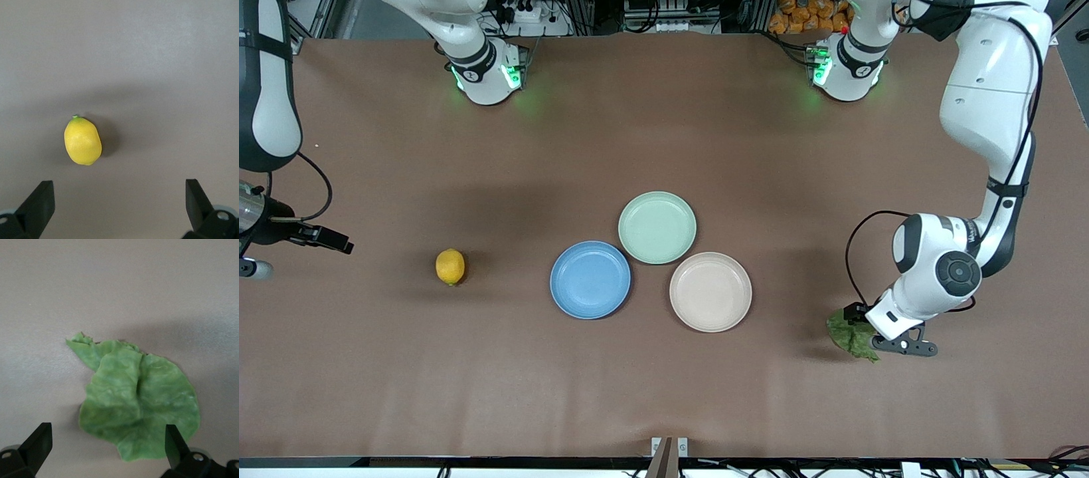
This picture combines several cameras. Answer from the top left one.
Side to side, the width of the lemon near (83, 141) is about 6.2 centimetres.
The true length of the lemon near (83, 141), not its pixel size, is 9.5 centimetres.
